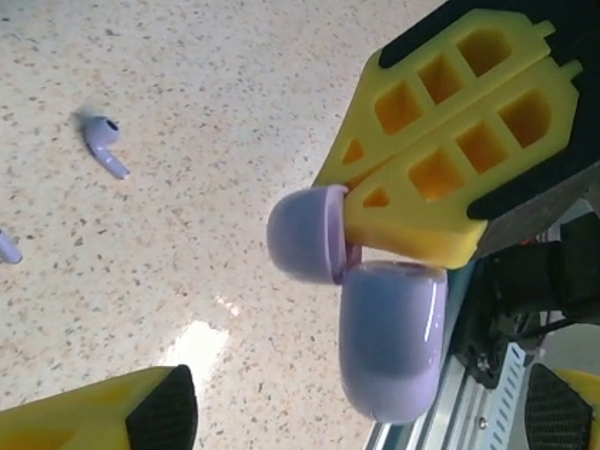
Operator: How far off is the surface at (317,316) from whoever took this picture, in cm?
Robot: 36.4
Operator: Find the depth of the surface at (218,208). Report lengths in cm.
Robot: 32.5
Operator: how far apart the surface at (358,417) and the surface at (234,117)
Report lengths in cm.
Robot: 21.3
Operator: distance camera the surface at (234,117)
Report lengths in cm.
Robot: 34.0
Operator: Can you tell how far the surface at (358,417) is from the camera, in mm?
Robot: 377
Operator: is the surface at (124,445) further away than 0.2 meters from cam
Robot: No.
